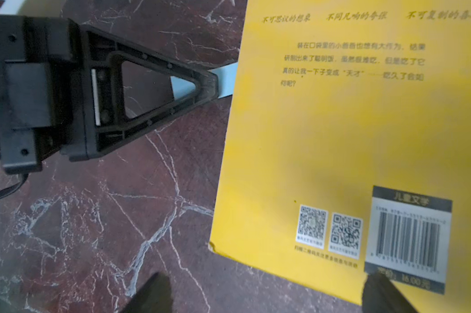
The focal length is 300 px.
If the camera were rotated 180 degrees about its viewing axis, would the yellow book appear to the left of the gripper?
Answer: yes
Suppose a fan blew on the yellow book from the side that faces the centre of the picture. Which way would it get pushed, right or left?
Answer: right
